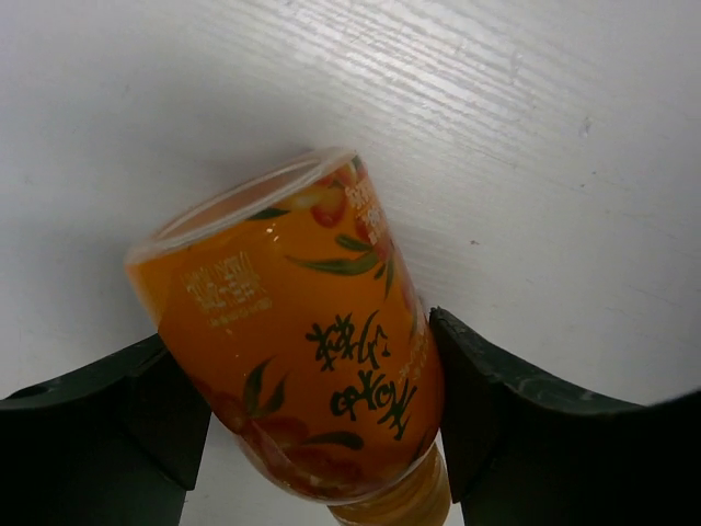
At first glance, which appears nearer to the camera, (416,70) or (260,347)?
(260,347)

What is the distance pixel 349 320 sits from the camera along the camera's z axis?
3.52 inches

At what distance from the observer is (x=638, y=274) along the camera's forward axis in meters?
0.16

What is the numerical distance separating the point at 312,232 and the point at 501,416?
49 millimetres

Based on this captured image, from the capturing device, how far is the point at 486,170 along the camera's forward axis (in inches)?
5.59

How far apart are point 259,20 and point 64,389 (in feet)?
0.35

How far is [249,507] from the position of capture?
18.5 cm

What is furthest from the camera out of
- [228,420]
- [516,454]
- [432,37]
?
[432,37]

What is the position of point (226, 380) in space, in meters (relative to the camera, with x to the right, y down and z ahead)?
(-0.024, 0.023, 0.087)

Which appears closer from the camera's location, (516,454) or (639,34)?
(516,454)

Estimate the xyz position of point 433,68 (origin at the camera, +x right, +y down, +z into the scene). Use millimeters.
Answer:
(28, -60, 130)

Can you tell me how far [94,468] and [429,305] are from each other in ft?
0.38

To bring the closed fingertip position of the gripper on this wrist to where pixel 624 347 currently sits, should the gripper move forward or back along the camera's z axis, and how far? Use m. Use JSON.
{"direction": "forward", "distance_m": 0.023}

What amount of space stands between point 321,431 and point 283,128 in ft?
0.29

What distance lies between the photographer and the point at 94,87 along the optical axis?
124 millimetres

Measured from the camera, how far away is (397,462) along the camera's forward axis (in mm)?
102

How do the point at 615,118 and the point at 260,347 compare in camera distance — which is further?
the point at 615,118

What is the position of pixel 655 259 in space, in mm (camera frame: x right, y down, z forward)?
(117, -3, 159)

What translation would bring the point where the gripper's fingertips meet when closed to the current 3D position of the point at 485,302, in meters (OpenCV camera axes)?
(0.059, -0.003, 0.010)

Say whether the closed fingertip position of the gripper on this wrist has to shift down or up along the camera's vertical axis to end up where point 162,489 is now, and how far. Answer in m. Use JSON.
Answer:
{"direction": "down", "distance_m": 0.034}

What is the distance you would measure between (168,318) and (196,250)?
1.7cm

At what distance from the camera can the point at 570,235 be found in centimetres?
15.3

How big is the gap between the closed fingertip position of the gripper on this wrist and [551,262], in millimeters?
84

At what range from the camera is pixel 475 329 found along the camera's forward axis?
0.535ft

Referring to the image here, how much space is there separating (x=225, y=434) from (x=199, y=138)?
0.11m

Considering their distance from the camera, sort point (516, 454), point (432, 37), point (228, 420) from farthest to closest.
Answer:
point (432, 37), point (228, 420), point (516, 454)

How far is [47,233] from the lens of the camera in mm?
138
